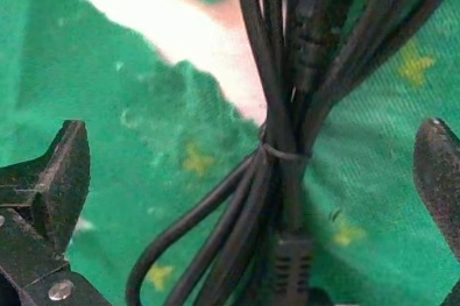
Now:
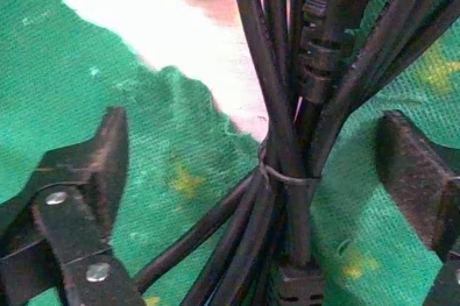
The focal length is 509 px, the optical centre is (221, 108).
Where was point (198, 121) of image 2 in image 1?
[208, 108]
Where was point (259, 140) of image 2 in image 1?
[259, 124]
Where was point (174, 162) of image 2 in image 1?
[187, 144]
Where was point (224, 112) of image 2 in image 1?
[229, 100]
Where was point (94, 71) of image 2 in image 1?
[119, 65]
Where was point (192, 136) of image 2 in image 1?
[203, 121]
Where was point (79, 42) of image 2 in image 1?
[107, 40]
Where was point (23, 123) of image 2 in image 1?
[57, 111]
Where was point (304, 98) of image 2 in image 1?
[297, 87]
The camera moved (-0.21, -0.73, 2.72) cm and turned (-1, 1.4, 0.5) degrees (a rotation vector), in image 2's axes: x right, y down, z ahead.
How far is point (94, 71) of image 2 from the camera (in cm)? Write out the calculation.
Same point in image 1: (119, 65)
Lens distortion: small
Corrected for the turn = (119, 65) rotated by (1, -1.4, -0.5) degrees = (105, 57)
Shift in y = 57 - 71 = -14 px
Pixels from centre = 57 - 108 = -51 px
Depth = (focal length × move down - pixels from centre × move ahead) / shift = (509 × (-0.73) - (-51) × 2.72) / (-14) = (-371.57 - (-138.72)) / (-14) = -232.85 / (-14) = 16.6 cm
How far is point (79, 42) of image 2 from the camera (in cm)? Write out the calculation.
Same point in image 1: (107, 40)
Lens distortion: small
Corrected for the turn = (107, 40) rotated by (1, -1.4, -0.5) degrees = (93, 32)
Shift in x = 93 - 79 = 14 px
Pixels from centre = 93 - 221 = -128 px
Depth = (focal length × move right - pixels from centre × move ahead) / shift = (509 × (-0.21) - (-128) × 2.72) / 14 = (-106.89 - (-348.16)) / 14 = 241.27 / 14 = 17.2 cm
